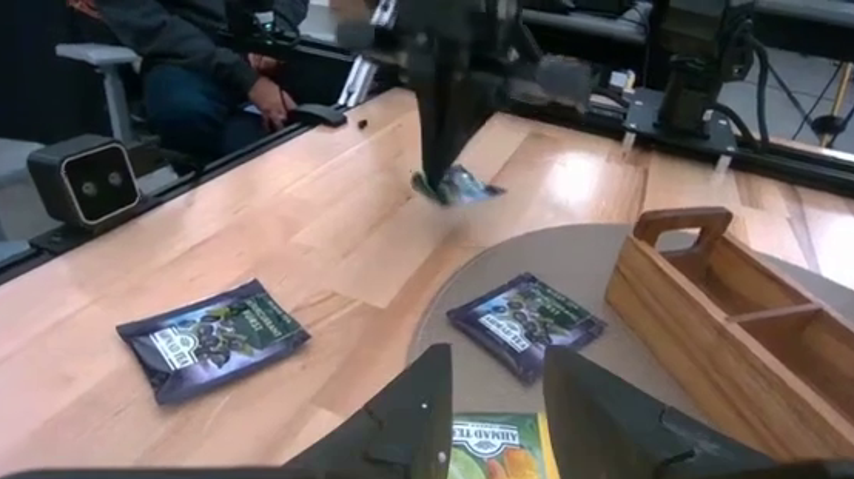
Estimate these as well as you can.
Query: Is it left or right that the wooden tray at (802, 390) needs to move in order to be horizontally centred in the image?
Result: left
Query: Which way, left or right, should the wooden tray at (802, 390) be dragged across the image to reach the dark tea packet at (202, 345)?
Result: left
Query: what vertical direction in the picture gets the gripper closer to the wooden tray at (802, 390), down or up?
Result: down
